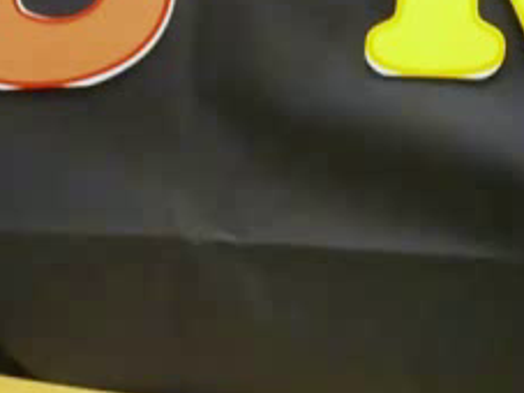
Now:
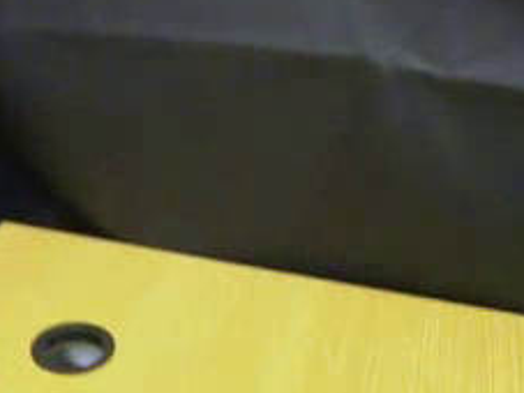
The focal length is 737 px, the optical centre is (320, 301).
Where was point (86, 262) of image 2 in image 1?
out of view
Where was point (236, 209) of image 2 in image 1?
[118, 351]
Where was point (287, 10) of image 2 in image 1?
[123, 205]
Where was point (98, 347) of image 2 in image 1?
out of view
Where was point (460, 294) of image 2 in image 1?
out of view
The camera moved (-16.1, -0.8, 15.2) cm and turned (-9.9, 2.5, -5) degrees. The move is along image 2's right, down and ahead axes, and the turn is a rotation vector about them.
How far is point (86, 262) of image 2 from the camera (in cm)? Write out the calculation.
Same point in image 1: out of view, so can't triangulate
Depth by eye ≈ 50.5 cm
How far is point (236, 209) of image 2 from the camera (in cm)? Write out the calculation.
Same point in image 1: (118, 351)
Lens distortion: too large to triangulate
Depth by eye ≈ 51.9 cm
